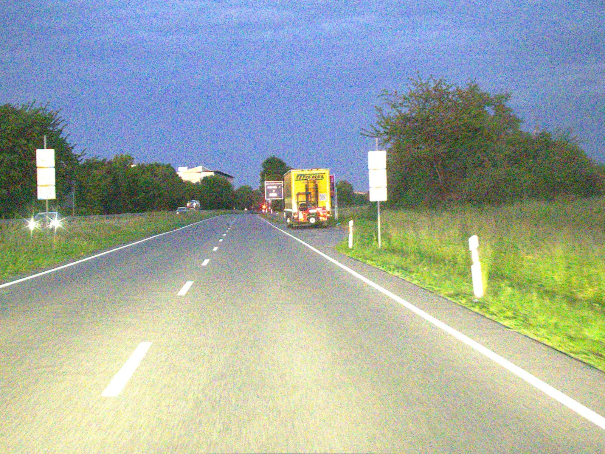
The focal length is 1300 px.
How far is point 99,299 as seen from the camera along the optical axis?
849 inches

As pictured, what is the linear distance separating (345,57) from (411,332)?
28904 millimetres

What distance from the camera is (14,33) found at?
43028mm

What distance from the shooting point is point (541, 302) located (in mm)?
19442

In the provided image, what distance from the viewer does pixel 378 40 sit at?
143ft

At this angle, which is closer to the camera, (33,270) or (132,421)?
(132,421)

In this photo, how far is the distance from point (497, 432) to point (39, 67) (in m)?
36.6

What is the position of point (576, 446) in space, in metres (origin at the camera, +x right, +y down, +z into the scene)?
(1.76, 1.40, 8.31)

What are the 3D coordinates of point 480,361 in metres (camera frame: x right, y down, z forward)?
(1.75, 1.32, 12.79)

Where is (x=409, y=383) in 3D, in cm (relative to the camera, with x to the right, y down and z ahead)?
(94, 136, 1134)

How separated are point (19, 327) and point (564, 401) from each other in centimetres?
845

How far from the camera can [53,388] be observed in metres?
11.0

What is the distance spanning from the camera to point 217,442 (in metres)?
8.44

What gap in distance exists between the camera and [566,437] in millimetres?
8622

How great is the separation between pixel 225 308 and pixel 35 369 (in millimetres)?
7641

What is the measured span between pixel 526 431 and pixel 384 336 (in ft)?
21.2

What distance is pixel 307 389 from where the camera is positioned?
10939 millimetres

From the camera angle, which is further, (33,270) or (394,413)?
(33,270)

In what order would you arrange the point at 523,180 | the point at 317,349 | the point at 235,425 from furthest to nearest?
the point at 523,180
the point at 317,349
the point at 235,425

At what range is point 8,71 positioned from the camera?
142ft

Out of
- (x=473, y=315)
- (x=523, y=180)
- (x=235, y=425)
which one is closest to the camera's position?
(x=235, y=425)

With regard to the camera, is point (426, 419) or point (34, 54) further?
point (34, 54)

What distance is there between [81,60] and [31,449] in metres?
36.6
